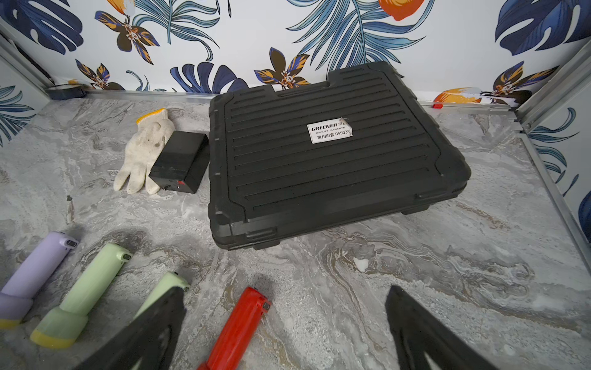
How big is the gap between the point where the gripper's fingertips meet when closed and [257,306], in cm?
19.2

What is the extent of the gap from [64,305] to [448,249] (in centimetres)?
53.2

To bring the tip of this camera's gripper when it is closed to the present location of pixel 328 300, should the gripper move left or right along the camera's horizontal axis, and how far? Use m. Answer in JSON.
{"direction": "right", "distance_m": 0.058}

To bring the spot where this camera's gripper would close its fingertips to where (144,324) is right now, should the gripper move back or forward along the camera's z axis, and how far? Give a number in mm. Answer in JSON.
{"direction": "back", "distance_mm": 26}

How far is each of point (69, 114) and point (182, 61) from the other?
0.332 metres

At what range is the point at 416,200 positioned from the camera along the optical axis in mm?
280

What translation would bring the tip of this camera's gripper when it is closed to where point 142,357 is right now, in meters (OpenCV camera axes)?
(-0.045, 0.000, -0.031)

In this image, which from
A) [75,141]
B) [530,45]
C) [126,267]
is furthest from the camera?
[75,141]

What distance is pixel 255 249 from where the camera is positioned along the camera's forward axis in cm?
31.1

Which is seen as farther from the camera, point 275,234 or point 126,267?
point 126,267

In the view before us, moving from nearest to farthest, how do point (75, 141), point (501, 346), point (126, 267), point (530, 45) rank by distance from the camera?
1. point (501, 346)
2. point (126, 267)
3. point (530, 45)
4. point (75, 141)

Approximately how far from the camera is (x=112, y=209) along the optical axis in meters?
0.380

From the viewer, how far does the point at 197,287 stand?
30.3cm

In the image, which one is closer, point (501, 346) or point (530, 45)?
point (501, 346)

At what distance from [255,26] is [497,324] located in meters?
0.576

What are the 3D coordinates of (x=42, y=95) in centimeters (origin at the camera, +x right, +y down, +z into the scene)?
(-66.8, -21.7, 56.4)

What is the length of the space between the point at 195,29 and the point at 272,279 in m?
0.481

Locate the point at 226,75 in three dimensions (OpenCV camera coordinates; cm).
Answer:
(-14.8, -24.3, 51.1)

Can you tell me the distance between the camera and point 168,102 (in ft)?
1.732

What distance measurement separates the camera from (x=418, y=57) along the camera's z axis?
0.408m

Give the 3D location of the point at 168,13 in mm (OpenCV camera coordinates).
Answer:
(-238, -315, 416)

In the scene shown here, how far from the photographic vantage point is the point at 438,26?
363mm

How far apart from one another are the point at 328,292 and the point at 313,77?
1.354 ft

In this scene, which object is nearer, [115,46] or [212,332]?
[212,332]

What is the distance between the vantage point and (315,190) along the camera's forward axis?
28.0 cm

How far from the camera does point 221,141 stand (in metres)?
0.337

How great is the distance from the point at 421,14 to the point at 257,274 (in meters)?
0.483
